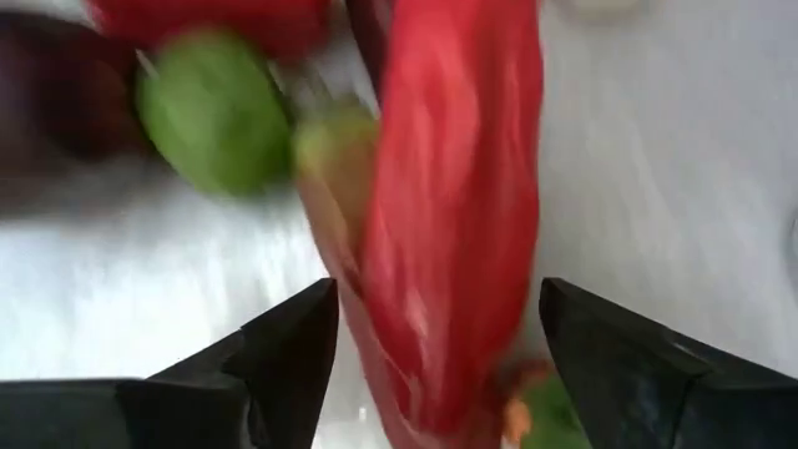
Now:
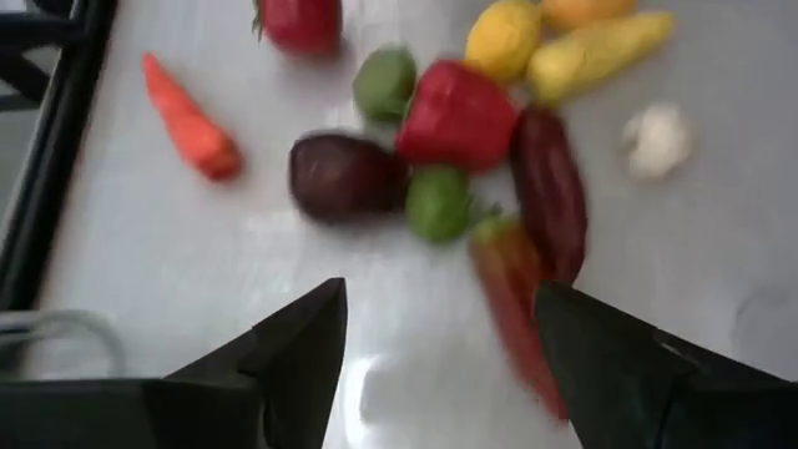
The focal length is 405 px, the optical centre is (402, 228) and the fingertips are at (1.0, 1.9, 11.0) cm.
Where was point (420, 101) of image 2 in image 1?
out of view
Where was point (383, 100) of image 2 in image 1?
out of view
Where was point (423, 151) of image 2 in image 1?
[152, 12]
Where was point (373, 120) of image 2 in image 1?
out of view
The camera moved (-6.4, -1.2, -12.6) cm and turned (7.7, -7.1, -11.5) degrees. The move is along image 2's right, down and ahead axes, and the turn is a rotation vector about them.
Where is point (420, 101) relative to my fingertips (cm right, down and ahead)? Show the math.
Match in image 1: out of view, so can't triangulate
Depth by eye ≈ 25.4 cm
Right of the camera = (x − centre x) × depth / focal length = (420 − 402) × 25.4 / 405 = 1.1 cm
Down from the camera = (y − centre y) × depth / focal length = (101 − 228) × 25.4 / 405 = -8.0 cm
From the fingertips = (right, down, depth) − fingertips = (1.1, -8.0, 25.4) − (1.0, 1.9, 11.0) = (0.1, -9.9, 14.4) cm
Would the fingertips close on that exact spot? no
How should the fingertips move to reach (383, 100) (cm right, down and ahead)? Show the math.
Match in image 1: out of view, so can't triangulate
Depth by eye ≈ 28.4 cm
Right of the camera = (x − centre x) × depth / focal length = (383 − 402) × 28.4 / 405 = -1.3 cm
Down from the camera = (y − centre y) × depth / focal length = (100 − 228) × 28.4 / 405 = -9.0 cm
From the fingertips = (right, down, depth) − fingertips = (-1.3, -9.0, 28.4) − (1.0, 1.9, 11.0) = (-2.3, -10.9, 17.4) cm
Would the fingertips close on that exact spot? no
